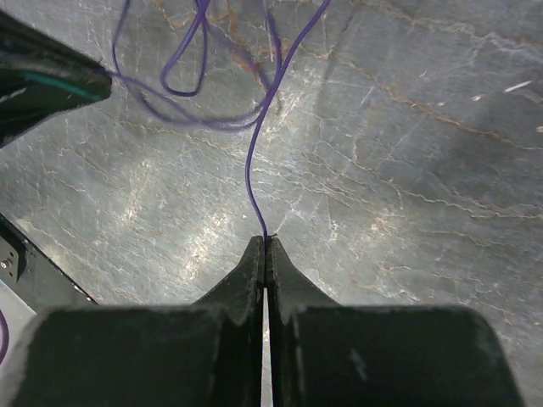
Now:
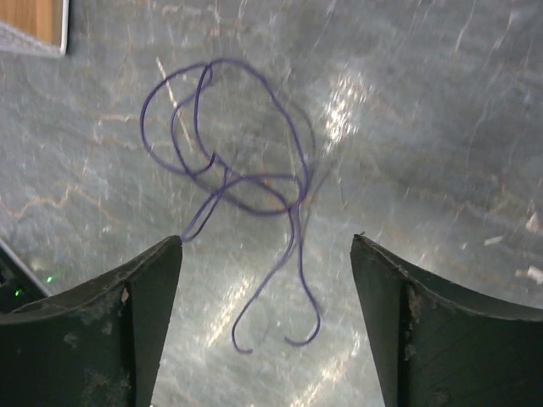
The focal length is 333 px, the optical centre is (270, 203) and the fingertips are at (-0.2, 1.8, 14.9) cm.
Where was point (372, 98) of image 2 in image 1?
out of view
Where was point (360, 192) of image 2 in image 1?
[349, 34]
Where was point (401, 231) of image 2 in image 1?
[399, 87]
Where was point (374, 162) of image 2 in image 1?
out of view
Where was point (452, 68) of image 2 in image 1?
out of view
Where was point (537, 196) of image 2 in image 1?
out of view
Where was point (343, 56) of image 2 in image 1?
out of view
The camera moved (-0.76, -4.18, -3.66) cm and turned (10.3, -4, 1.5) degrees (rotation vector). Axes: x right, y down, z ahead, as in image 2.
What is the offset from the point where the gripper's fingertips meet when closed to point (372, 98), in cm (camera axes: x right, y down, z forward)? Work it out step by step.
Match in image 1: out of view, so can't triangulate
Estimated depth ≈ 16.9 cm
Right of the camera = (x - centre x) · depth / focal length = (372 - 270) · 16.9 / 333 = 5.2 cm
Down from the camera = (y - centre y) · depth / focal length = (98 - 203) · 16.9 / 333 = -5.3 cm
Offset = (right, down, depth) - fingertips = (5.2, -5.3, 16.9) - (-0.2, 1.8, 14.9) = (5.4, -7.1, 2.0) cm
Between the fingers? no
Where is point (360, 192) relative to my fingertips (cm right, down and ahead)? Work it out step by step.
Match in image 1: (349, 34)
Lens distortion: small
With the camera's turn undone = (349, 34) rotated by (-10.3, 4, -1.5) degrees = (364, 99)
Disparity in y = 99 - 192 = -93 px
Pixels from centre = 99 - 203 = -104 px
Depth = (focal length · move down - pixels from centre · move ahead) / disparity = (333 · (-4.18) - (-104) · (-3.66)) / (-93) = (-1391.94 - 380.64) / (-93) = -1772.58 / (-93) = 19.1 cm
Right of the camera = (x - centre x) · depth / focal length = (360 - 270) · 19.1 / 333 = 5.2 cm
Down from the camera = (y - centre y) · depth / focal length = (192 - 203) · 19.1 / 333 = -0.6 cm
Offset = (right, down, depth) - fingertips = (5.2, -0.6, 19.1) - (-0.2, 1.8, 14.9) = (5.4, -2.4, 4.2) cm
Between the fingers? no
